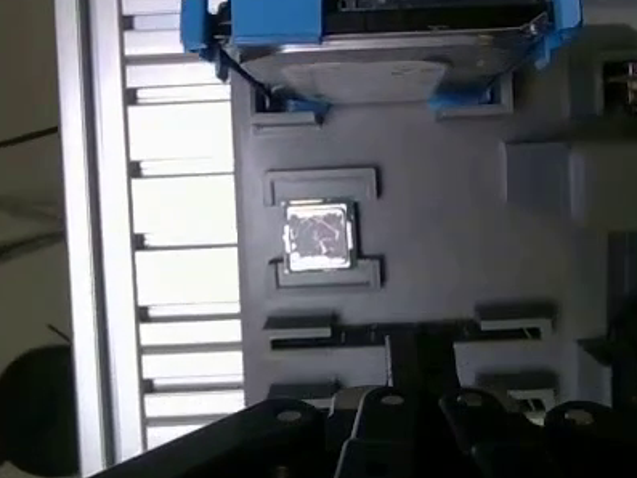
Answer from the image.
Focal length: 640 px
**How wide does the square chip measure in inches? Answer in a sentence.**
I'd put it at 1.4 inches.

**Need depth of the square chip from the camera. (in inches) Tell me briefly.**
12.7 inches from the camera.

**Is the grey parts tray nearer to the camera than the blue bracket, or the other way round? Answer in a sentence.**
The blue bracket is in front.

